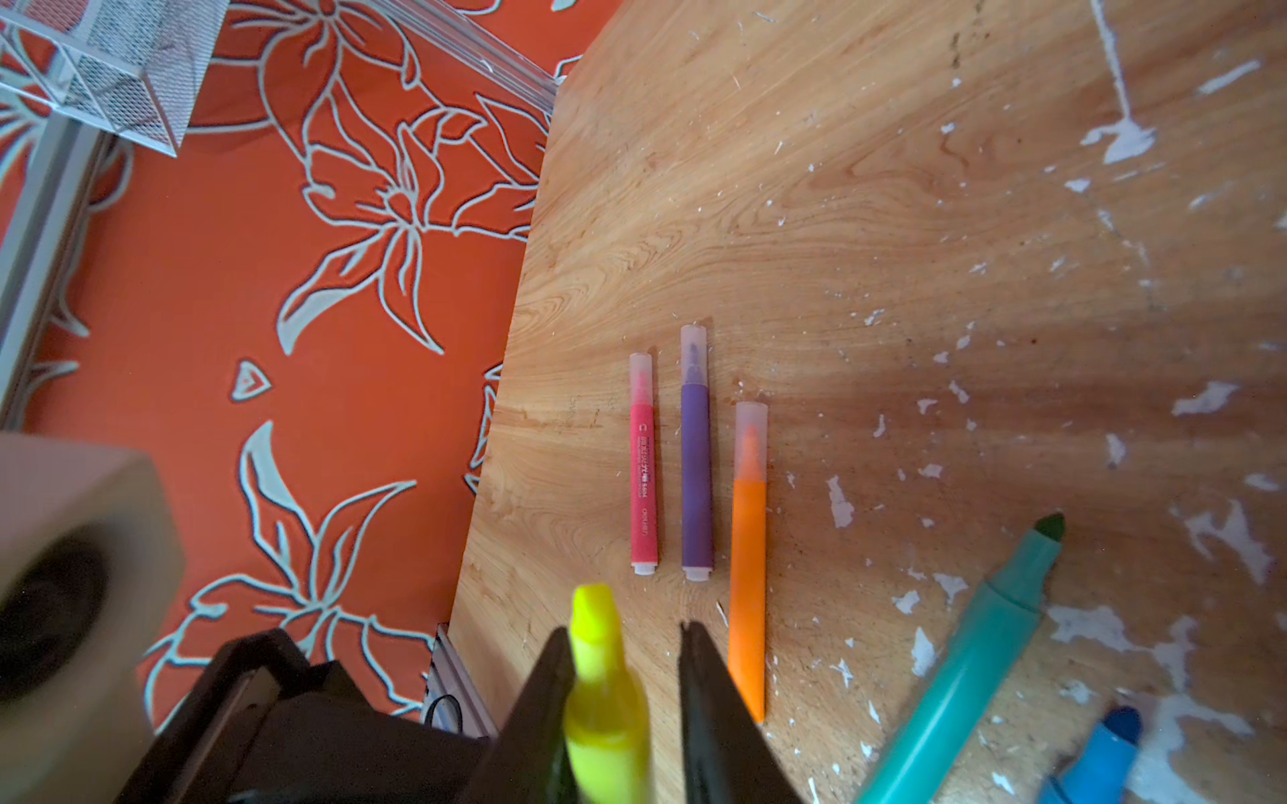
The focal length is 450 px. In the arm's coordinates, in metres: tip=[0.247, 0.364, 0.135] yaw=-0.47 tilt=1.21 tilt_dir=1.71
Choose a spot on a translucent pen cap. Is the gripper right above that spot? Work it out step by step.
Translucent pen cap: pixel (753, 411)
Going straight down, the gripper lands at: (920, 634)
Gap right in the image ≈ -0.052 m
Gap up in the image ≈ 0.090 m
Image right, in the arm's axes = (cos(yaw), sin(yaw)) = (cos(-0.47), sin(-0.47)) = (0.892, -0.453)
Image up, in the arm's axes = (-sin(yaw), cos(yaw)) = (0.453, 0.892)
Move = gap right × image right + gap up × image up = -0.052 × (0.892, -0.453) + 0.090 × (0.453, 0.892) = (-0.006, 0.104) m
Goal = tip + move = (0.247, 0.364) + (-0.006, 0.104) = (0.241, 0.468) m
Length of the move = √((-0.006)² + 0.104²) = 0.104 m
Lined up (within 0.02 m)? 0.104 ≥ 0.02, so no
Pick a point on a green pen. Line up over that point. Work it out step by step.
Green pen: pixel (1003, 615)
Going straight down, the gripper lands at: (920, 634)
Gap right in the image ≈ 0.028 m
Gap up in the image ≈ 0.006 m
Image right, in the arm's axes = (cos(yaw), sin(yaw)) = (cos(-0.47), sin(-0.47)) = (0.892, -0.453)
Image up, in the arm's axes = (-sin(yaw), cos(yaw)) = (0.453, 0.892)
Move = gap right × image right + gap up × image up = 0.028 × (0.892, -0.453) + 0.006 × (0.453, 0.892) = (0.028, -0.007) m
Goal = tip + move = (0.247, 0.364) + (0.028, -0.007) = (0.275, 0.357) m
Length of the move = √(0.028² + (-0.007)²) = 0.029 m
Lined up already (within 0.02 m)? 0.029 ≥ 0.02, so no
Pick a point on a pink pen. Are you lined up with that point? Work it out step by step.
Pink pen: pixel (641, 361)
Going straight down, the gripper lands at: (920, 634)
Gap right in the image ≈ -0.142 m
Gap up in the image ≈ 0.153 m
Image right, in the arm's axes = (cos(yaw), sin(yaw)) = (cos(-0.47), sin(-0.47)) = (0.892, -0.453)
Image up, in the arm's axes = (-sin(yaw), cos(yaw)) = (0.453, 0.892)
Move = gap right × image right + gap up × image up = -0.142 × (0.892, -0.453) + 0.153 × (0.453, 0.892) = (-0.057, 0.201) m
Goal = tip + move = (0.247, 0.364) + (-0.057, 0.201) = (0.190, 0.565) m
Length of the move = √((-0.057)² + 0.201²) = 0.209 m
Lined up (within 0.02 m)? 0.209 ≥ 0.02, so no
